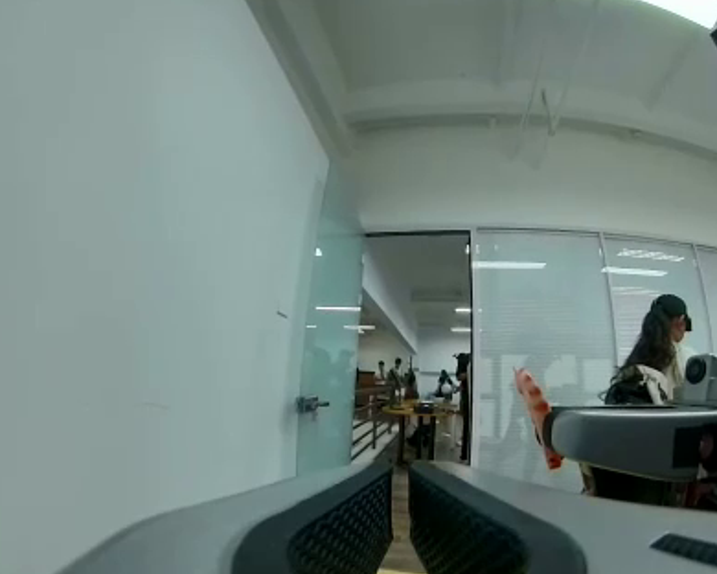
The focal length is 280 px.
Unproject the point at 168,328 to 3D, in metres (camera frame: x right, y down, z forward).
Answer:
(-0.531, 0.101, 0.707)

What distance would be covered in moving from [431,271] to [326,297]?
1917 millimetres

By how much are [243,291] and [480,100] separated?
233.2 cm

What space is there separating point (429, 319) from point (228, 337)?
281.6 centimetres

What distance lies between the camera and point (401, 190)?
7.821 feet

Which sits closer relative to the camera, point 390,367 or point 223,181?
point 223,181

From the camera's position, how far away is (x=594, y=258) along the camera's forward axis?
69.01 inches

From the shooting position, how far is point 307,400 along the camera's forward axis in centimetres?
120.6

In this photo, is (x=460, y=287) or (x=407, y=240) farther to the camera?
(x=460, y=287)

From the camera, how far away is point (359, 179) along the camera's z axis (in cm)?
253.9

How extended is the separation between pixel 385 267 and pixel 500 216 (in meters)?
1.546

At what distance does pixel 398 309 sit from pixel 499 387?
1.891 meters

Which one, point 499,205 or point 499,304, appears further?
point 499,205

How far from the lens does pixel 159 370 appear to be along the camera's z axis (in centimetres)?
66.0

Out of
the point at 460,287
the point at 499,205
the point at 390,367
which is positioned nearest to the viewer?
the point at 499,205

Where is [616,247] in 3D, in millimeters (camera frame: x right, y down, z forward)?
(2092, -402, 1721)

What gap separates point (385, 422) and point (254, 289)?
3.734m

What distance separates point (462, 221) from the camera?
2.144m

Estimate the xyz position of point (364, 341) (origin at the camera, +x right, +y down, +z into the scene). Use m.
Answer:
(0.080, 0.739, 3.740)

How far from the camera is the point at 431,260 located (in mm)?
3050

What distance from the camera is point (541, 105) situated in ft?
6.108

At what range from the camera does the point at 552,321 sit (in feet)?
5.672

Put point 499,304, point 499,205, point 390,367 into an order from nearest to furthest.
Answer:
point 499,304
point 499,205
point 390,367
